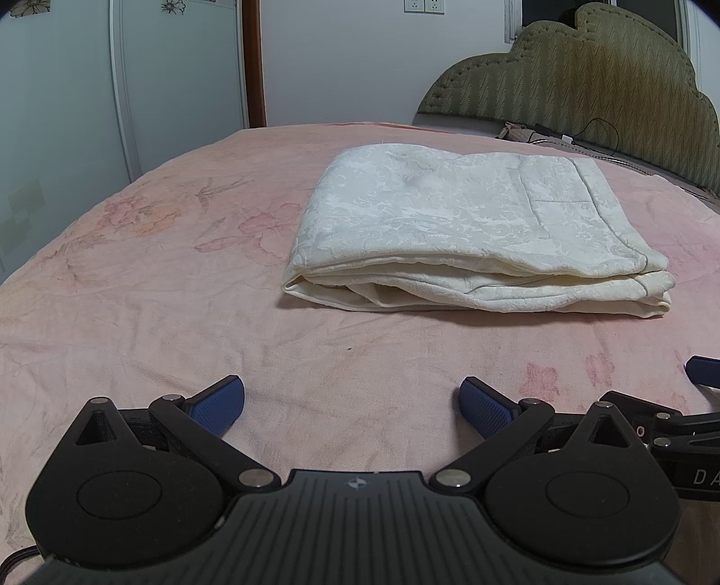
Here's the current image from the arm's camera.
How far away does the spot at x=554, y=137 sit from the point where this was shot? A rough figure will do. 43 in
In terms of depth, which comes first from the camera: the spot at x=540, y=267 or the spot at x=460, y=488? the spot at x=460, y=488
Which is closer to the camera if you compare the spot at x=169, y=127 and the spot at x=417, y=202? the spot at x=417, y=202
